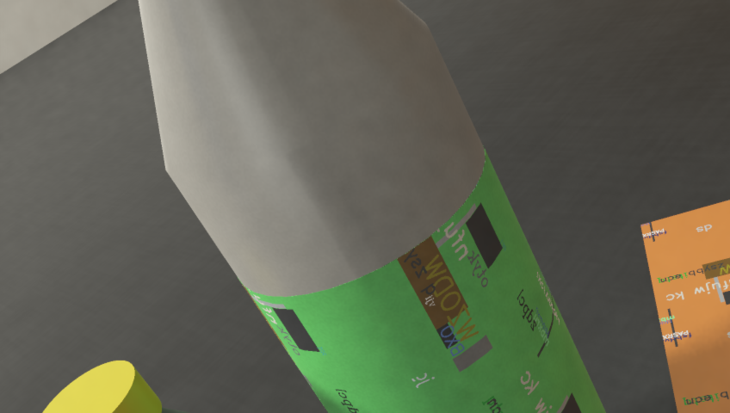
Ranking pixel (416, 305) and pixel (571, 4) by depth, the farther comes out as pixel (571, 4).
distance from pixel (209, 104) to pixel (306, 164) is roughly 0.025 m
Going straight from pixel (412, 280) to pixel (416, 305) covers 0.007 m.
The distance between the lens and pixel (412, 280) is 0.197 m.
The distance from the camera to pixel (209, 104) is 0.183 m.
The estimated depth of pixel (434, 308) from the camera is 0.201 m.
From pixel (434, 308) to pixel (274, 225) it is 0.044 m.
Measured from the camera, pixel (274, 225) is 0.190 m away.
